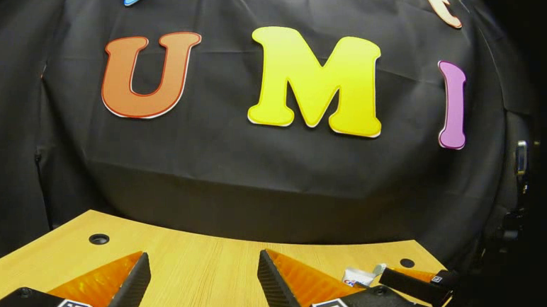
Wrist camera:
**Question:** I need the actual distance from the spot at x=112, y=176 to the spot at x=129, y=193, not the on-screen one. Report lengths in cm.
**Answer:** 7.0

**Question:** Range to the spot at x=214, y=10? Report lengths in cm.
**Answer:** 49.6

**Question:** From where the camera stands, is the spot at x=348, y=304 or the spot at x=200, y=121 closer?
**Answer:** spot at x=348, y=304

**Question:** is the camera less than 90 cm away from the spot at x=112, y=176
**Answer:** Yes

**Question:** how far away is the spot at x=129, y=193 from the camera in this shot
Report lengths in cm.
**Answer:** 48.4

